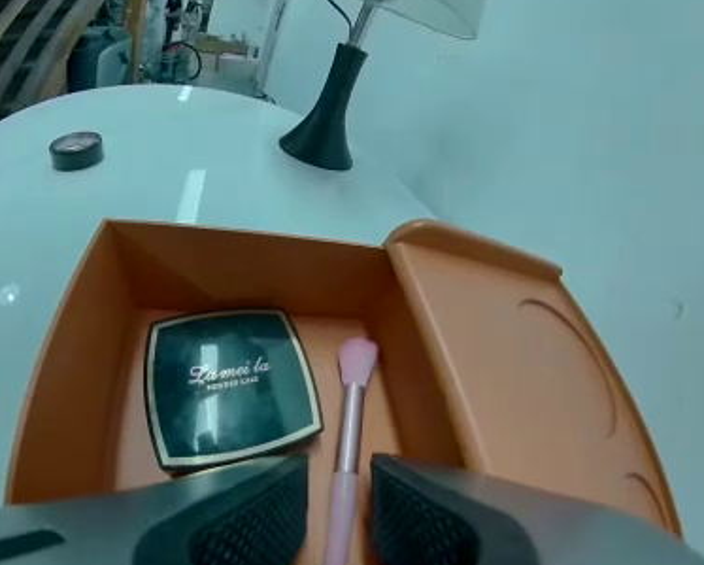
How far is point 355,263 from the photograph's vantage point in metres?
0.138

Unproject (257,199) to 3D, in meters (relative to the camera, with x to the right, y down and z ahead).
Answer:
(-0.079, -0.071, 0.233)

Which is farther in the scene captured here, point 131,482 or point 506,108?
point 506,108

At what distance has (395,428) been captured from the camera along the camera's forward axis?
124 mm

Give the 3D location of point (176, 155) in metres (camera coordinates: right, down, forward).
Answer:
(-0.165, -0.125, 0.238)

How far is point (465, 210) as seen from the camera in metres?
0.336

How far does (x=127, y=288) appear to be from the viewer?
112 mm

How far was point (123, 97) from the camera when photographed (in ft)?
0.999

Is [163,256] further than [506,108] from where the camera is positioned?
No

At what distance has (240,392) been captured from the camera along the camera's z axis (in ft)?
0.341

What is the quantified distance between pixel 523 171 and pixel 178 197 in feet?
1.058

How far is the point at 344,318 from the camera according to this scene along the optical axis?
161 mm

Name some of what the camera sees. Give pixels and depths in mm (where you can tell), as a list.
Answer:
- square black powder compact (229, 384): 104 mm
- open orange rectangular box (63, 373)
- slim pink makeup brush (342, 465): 106 mm

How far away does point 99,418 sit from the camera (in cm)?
7.6

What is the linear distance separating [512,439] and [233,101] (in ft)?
1.752

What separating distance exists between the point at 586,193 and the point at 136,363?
0.339 metres

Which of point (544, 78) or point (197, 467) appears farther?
point (544, 78)

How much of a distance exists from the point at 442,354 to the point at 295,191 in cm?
21.9
